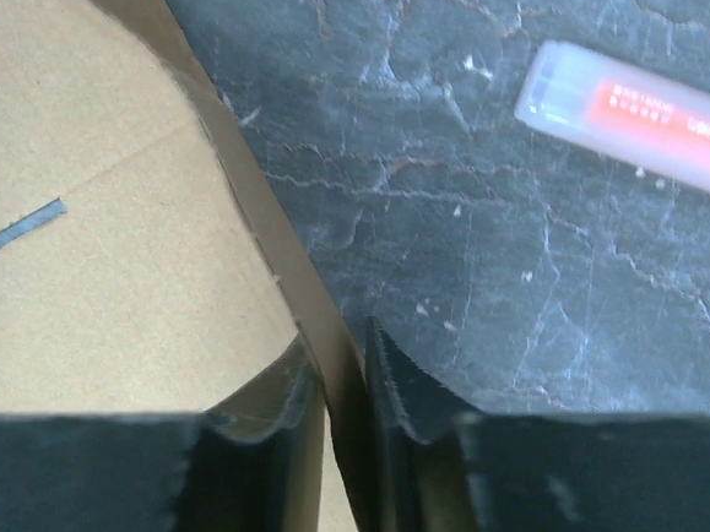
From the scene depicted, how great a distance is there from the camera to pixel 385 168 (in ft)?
0.470

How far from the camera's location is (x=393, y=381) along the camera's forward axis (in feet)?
0.306

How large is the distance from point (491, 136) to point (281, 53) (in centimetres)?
6.6

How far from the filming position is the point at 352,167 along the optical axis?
0.143 metres

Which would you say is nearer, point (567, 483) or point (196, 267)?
point (567, 483)

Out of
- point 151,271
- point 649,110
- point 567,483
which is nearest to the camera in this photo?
point 567,483

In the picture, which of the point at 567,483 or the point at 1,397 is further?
the point at 1,397

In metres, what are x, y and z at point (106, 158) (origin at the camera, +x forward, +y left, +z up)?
(0.139, 0.073, 0.032)

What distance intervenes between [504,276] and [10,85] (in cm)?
15.7

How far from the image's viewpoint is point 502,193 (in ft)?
0.472

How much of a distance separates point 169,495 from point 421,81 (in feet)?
0.428

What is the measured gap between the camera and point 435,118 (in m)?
0.140

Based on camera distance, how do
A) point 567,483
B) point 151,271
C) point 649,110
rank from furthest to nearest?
1. point 151,271
2. point 649,110
3. point 567,483

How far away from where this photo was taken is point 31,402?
0.521 feet

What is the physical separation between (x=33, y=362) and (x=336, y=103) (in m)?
0.128

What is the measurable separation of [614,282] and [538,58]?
0.072 metres

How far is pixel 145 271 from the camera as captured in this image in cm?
14.7

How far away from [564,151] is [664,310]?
61mm

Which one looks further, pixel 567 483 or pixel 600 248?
pixel 600 248

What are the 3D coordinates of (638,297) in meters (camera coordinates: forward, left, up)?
(0.150, -0.089, -0.010)

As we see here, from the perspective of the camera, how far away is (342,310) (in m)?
0.153

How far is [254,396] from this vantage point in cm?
8.6

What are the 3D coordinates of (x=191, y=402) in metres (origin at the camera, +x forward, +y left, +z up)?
(0.157, 0.053, -0.045)
